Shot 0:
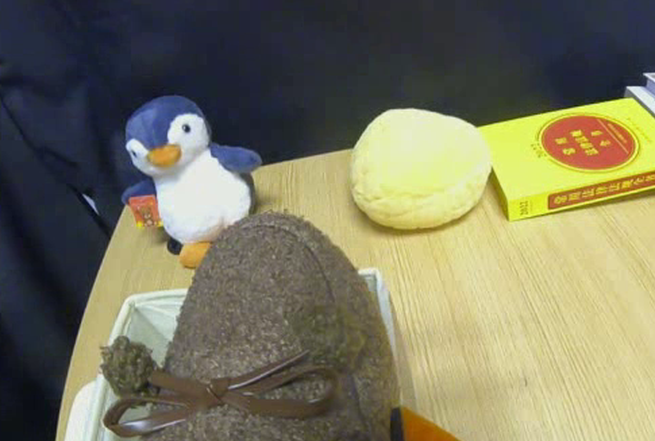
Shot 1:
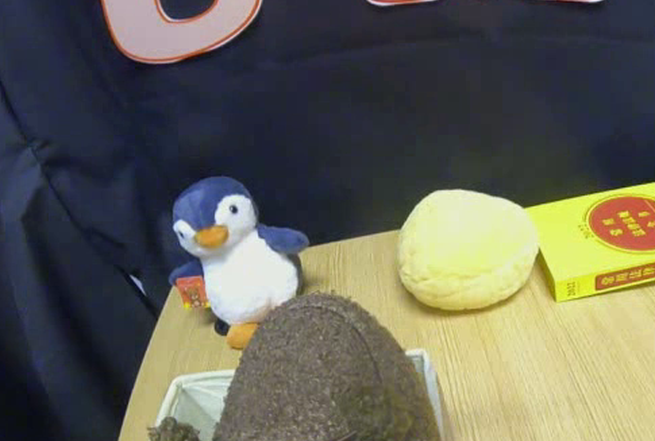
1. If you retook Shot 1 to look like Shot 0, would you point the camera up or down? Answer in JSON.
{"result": "down"}
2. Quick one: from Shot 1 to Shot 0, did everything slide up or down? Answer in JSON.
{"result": "up"}
